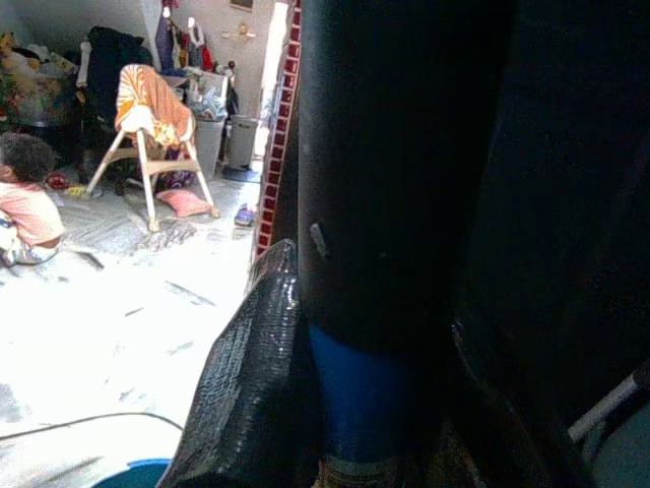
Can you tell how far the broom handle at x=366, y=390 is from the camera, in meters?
0.062 m
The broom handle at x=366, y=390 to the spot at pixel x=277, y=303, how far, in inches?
0.8 in
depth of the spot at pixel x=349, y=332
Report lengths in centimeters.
6.0 cm
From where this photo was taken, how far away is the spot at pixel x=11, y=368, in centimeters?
116.7 cm
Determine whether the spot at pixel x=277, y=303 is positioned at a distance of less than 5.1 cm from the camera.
No
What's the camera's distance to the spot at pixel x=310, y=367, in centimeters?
6.1 cm
